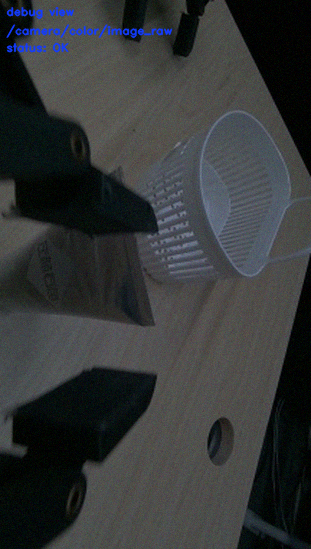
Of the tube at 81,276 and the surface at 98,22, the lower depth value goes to the tube at 81,276.
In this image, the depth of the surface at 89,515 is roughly 24.3cm.
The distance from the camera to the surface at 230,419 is 37.0cm.
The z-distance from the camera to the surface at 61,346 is 24.4cm.
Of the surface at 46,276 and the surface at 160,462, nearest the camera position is the surface at 46,276.
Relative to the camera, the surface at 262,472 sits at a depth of 155.8cm.
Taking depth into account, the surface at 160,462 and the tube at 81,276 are 24.1cm apart.
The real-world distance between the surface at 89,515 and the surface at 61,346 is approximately 13.2cm.
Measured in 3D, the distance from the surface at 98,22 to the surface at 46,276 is 30.2cm.
